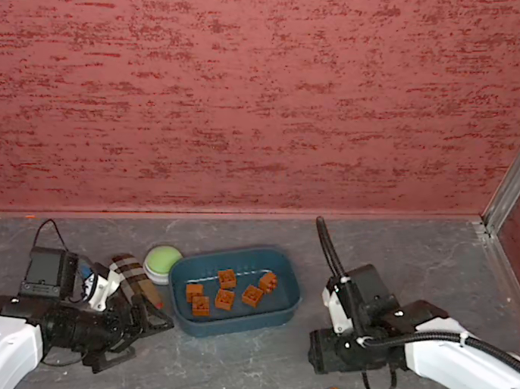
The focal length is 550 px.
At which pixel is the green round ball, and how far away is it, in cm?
(157, 263), 112.5 cm
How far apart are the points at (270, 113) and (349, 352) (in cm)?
51.8
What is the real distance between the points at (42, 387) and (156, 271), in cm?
31.2
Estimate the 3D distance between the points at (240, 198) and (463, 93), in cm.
49.4
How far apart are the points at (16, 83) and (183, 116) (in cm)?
31.7
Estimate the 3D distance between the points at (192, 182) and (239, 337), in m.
0.373
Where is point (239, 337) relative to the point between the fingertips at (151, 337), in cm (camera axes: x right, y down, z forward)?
14.8, 2.4, 18.7
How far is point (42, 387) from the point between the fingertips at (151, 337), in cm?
25.8
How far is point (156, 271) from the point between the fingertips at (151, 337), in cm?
27.7
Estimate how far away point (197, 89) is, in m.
1.027
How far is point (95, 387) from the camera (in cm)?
97.2
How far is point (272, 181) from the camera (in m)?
1.210
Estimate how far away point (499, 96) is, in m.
1.053
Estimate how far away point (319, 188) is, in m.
1.217
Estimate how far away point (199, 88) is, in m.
1.024
